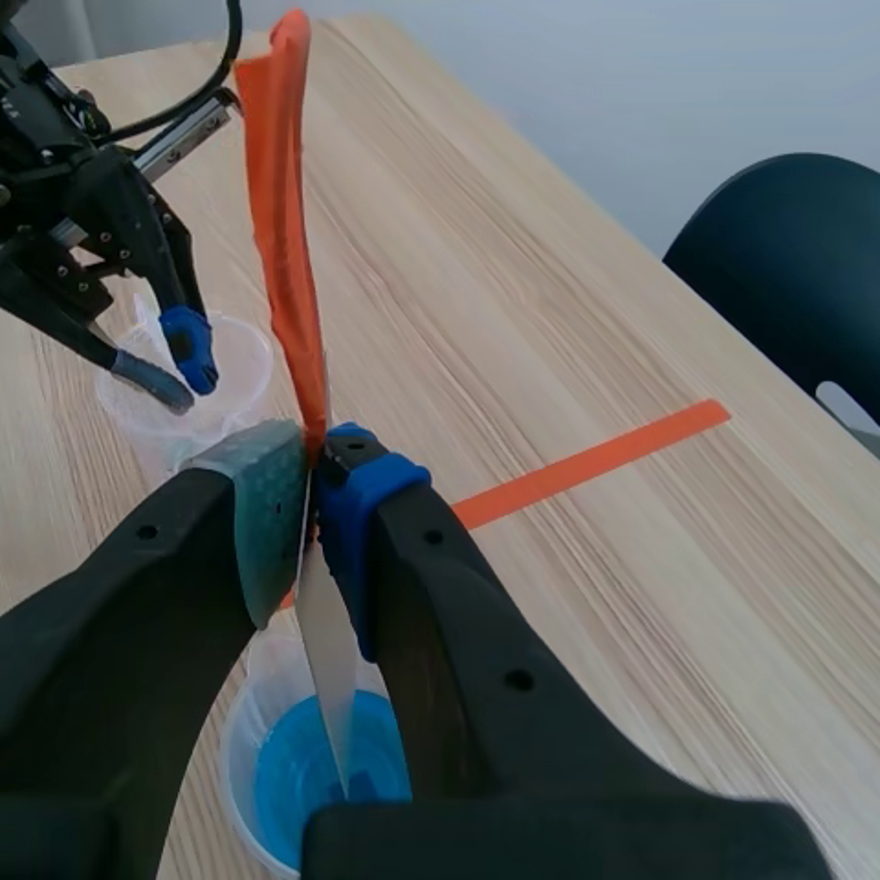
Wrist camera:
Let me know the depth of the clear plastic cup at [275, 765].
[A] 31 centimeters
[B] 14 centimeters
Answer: A
